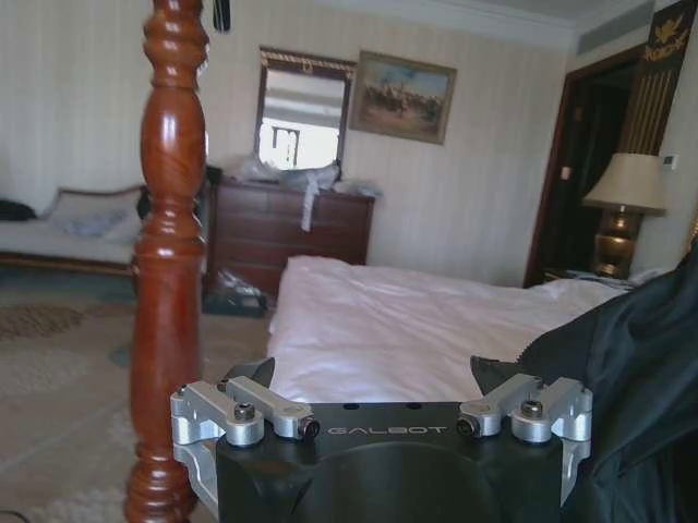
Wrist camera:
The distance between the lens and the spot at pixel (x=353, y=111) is 348 cm.
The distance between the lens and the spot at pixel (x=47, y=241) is 271 cm.
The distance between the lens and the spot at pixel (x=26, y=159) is 325 cm.
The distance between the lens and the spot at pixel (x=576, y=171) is 367 cm.
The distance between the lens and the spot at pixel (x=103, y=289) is 305 cm.
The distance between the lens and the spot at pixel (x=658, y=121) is 261 cm.
